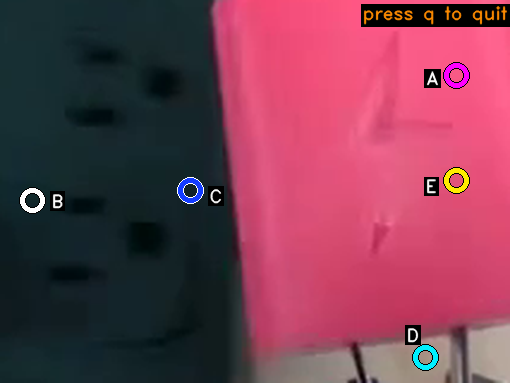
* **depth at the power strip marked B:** 15 cm
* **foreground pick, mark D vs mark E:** mark E
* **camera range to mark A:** 8 cm
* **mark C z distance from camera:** 15 cm
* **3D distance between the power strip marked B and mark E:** 9 cm
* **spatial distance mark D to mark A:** 8 cm
